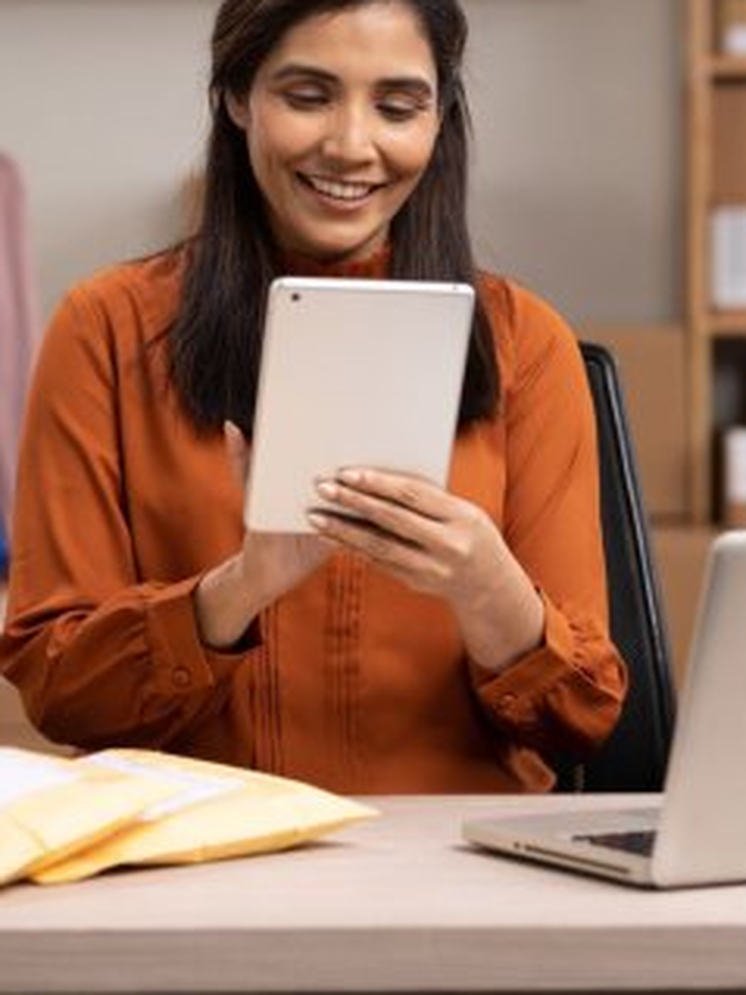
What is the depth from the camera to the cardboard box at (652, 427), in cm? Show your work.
Opposite edges: (649, 324), (654, 523)
Actual span parallel to the image plane ~ 33.2 cm
Span in pixels = sqrt((654 - 649)**2 + (523 - 324)**2) = 199 px
Focal length ~ 2800 px
Depth = focal length * actual span / span in pixels = 2800 * 33.2 / 199 = 467.1 cm
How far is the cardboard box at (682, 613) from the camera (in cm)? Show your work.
Opposite edges: (709, 528), (677, 680)
Actual span parallel to the image plane ~ 24.7 cm
Span in pixels = sqrt((709 - 677)**2 + (680 - 528)**2) = 155 px
Depth = focal length * actual span / span in pixels = 2800 * 24.7 / 155 = 446.2 cm
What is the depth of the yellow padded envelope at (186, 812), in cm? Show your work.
Opposite edges: (51, 865), (372, 816)
Actual span parallel to the image plane ~ 17.8 cm
Span in pixels = sqrt((372 - 51)**2 + (865 - 816)**2) = 325 px
Depth = focal length * actual span / span in pixels = 2800 * 17.8 / 325 = 153.4 cm
